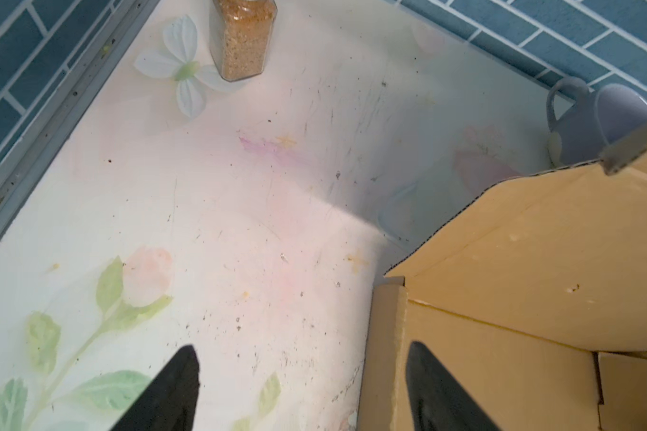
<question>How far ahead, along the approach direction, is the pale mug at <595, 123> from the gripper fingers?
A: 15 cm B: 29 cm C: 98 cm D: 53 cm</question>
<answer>B: 29 cm</answer>
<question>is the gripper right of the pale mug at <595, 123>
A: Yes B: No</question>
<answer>B: No</answer>
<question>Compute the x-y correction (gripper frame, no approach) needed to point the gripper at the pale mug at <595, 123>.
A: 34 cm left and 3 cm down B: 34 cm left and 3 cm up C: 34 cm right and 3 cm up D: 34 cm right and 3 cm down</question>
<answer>D: 34 cm right and 3 cm down</answer>
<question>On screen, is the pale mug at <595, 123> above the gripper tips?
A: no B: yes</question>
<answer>B: yes</answer>
